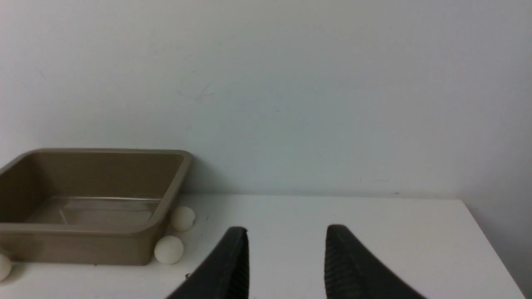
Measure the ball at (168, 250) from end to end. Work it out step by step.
Actual span ≈ 3.9 cm
Opposite edges: (154, 250), (183, 250)
Span in the image = 183 − 154 = 29 px
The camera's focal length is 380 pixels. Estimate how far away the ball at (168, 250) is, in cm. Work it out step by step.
Depth = focal length × actual span ÷ span in the image = 380 × 3.9 ÷ 29 = 51.1 cm
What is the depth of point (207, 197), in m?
0.696
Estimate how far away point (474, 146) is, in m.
0.644
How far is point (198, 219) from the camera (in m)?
0.640
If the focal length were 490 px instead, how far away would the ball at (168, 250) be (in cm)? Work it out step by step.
Depth = focal length × actual span ÷ span in the image = 490 × 3.9 ÷ 29 = 65.9 cm
